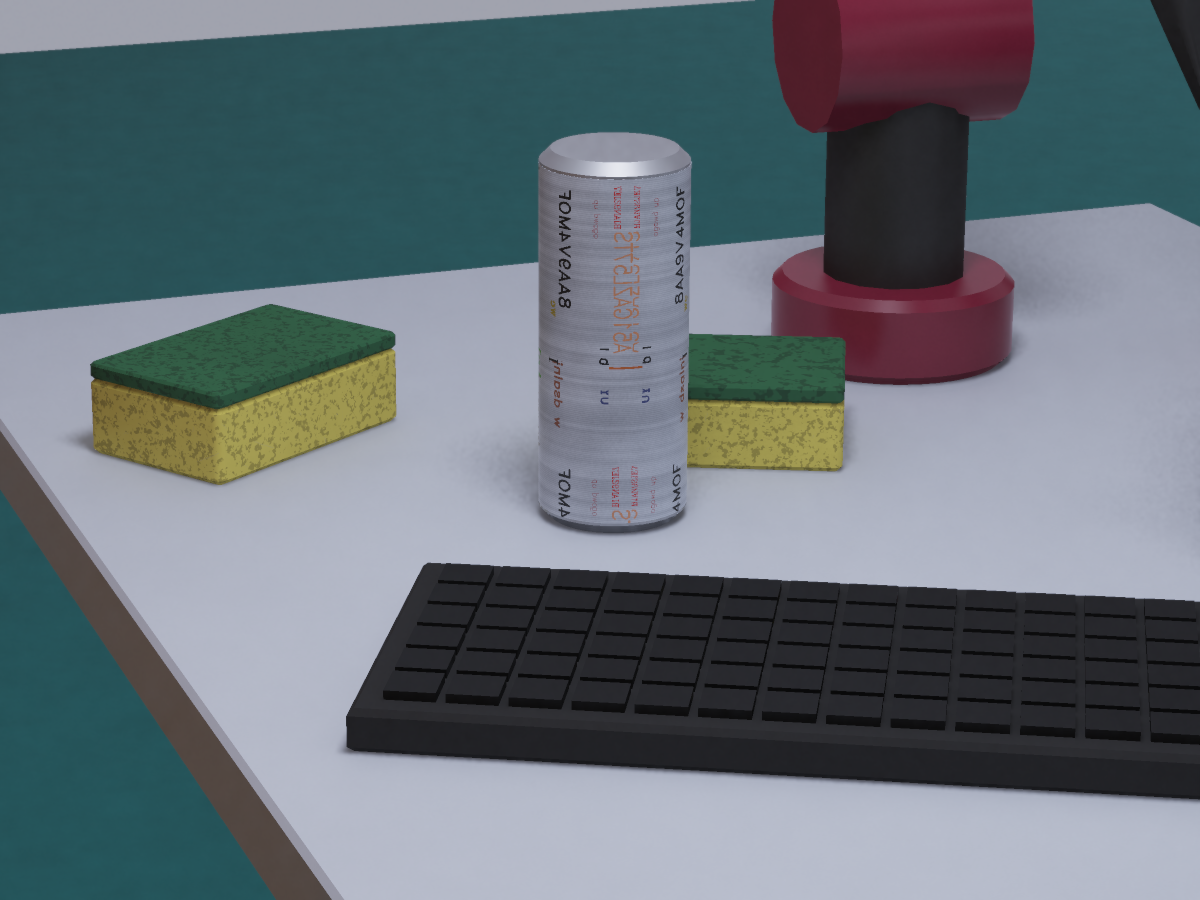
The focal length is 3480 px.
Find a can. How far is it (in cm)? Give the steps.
Location: (613, 330)
Opposite edges: (614, 132), (614, 532)
Size in pixels = 532 − 132 = 400 px
True size ≈ 14.0 cm
Distance from the camera = focal length × true size ÷ size in pixels = 3480 × 14.0 ÷ 400 = 121.8 cm
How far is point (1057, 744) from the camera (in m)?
1.014
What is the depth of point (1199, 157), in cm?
493.6
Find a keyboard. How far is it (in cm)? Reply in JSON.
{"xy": [790, 679], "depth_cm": 105.3}
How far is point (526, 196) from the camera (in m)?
4.703
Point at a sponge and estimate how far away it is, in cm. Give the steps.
Location: (243, 392)
Opposite edges: (94, 443), (394, 345)
Size in pixels = √((394 − 94)² + (443 − 345)²) = 316 px
True size ≈ 12.1 cm
Distance from the camera = focal length × true size ÷ size in pixels = 3480 × 12.1 ÷ 316 = 133.3 cm
